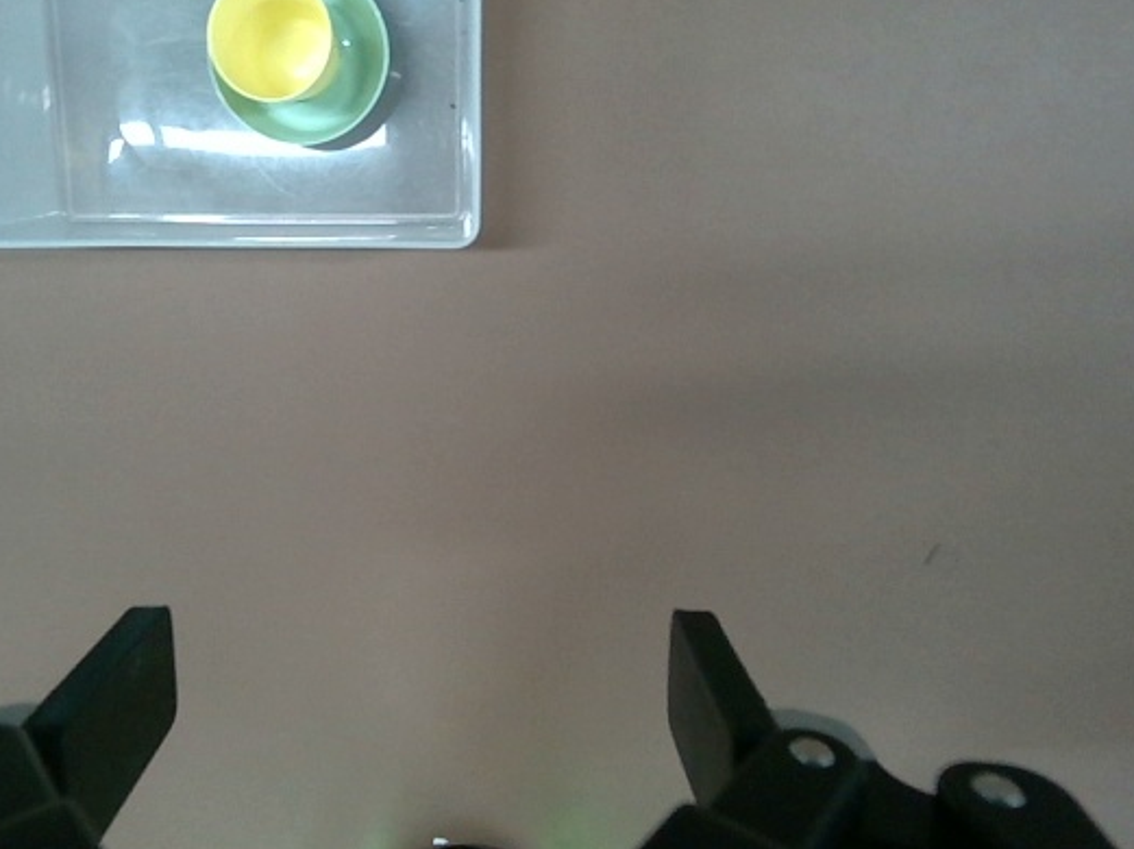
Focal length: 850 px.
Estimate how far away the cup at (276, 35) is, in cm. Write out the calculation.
Physical size ≈ 7.8 cm
Edge pixels: (207, 35), (334, 35)
Size in the image = 334 − 207 = 127 px
Distance from the camera = focal length × physical size / size in the image = 850 × 7.8 / 127 = 52.2 cm
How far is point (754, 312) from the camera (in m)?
0.625
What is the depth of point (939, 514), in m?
0.651
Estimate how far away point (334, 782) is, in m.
0.703
